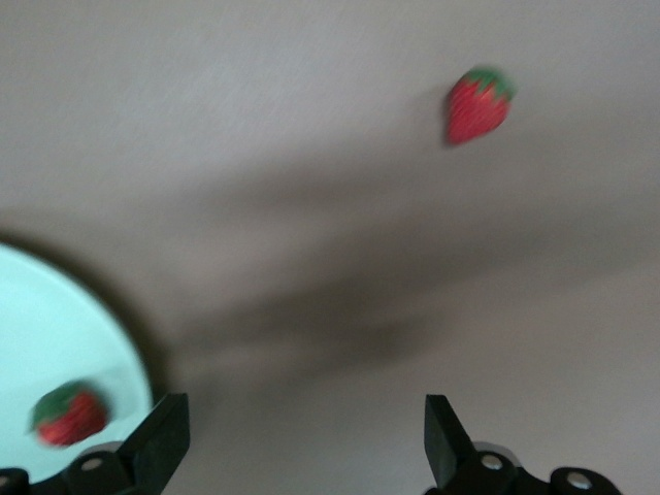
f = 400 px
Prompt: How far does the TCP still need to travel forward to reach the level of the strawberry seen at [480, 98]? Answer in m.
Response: 0.054 metres ahead.

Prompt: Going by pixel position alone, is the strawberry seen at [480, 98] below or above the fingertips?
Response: In the shot, the strawberry seen at [480, 98] is above the fingertips.

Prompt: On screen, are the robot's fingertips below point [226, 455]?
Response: No.

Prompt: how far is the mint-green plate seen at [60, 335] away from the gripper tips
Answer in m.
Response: The fingertips are 0.161 metres from the mint-green plate seen at [60, 335].

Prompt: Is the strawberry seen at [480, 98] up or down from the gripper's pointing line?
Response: In the gripper frame, pointing straight at the strawberry seen at [480, 98] requires the gripper to move up.

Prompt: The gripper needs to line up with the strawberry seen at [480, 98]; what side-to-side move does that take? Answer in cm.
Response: I'd say 8.6 centimetres to the right.

